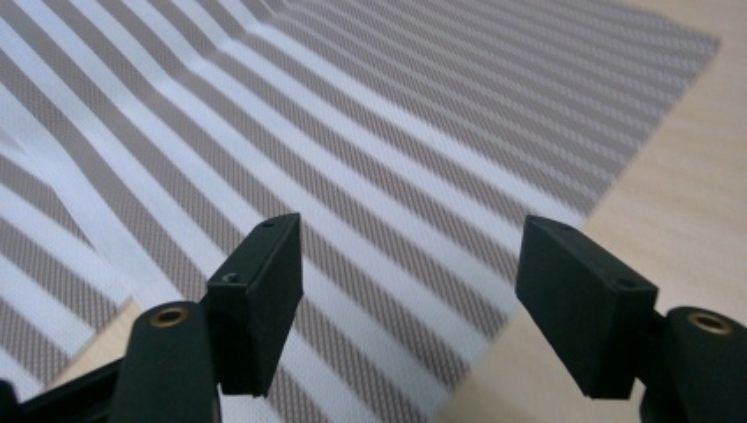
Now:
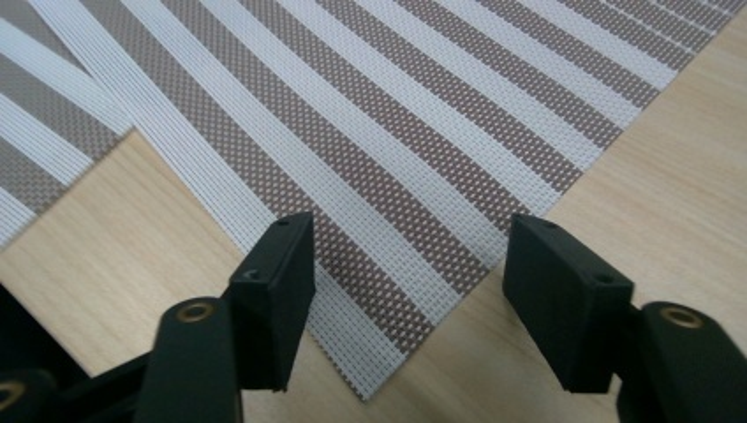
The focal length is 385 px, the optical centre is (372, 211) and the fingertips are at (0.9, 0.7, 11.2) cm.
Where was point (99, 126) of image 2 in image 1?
[101, 298]
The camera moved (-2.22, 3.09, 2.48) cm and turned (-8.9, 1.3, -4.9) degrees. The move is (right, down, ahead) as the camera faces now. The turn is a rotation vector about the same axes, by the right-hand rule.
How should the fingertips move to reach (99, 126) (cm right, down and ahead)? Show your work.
In image 1: (101, 298)
Lens distortion: small
Without the rotation = (101, 298) rotated by (8.9, -1.3, 4.9) degrees = (89, 214)
Disparity in y = 214 - 126 = 88 px
Pixels from centre = 214 - 211 = 3 px
Depth = (focal length * move down - pixels from centre * move ahead) / disparity = (385 * 3.09 - 3 * 2.48) / 88 = (1189.65 - 7.44) / 88 = 1182.21 / 88 = 13.4 cm
Right of the camera = (x - centre x) * depth / focal length = (99 - 372) * 13.4 / 385 = -9.5 cm
Down from the camera = (y - centre y) * depth / focal length = (126 - 211) * 13.4 / 385 = -3.0 cm
From the fingertips = (right, down, depth) - fingertips = (-9.5, -3.0, 13.4) - (0.9, 0.7, 11.2) = (-10.4, -3.7, 2.2) cm
Is that point where the fingertips would close? no
